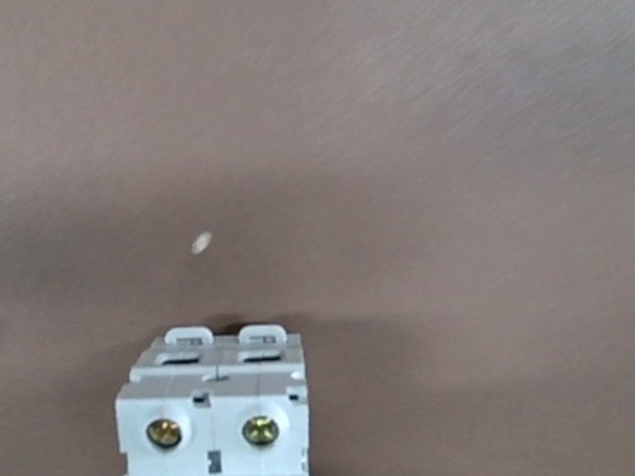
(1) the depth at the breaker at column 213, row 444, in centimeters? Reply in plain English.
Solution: The breaker at column 213, row 444 has a depth from the camera of 12.4 cm.
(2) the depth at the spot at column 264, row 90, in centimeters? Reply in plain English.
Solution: The spot at column 264, row 90 has a depth from the camera of 15.9 cm.
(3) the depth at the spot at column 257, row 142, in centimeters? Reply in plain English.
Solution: The spot at column 257, row 142 has a depth from the camera of 16.1 cm.
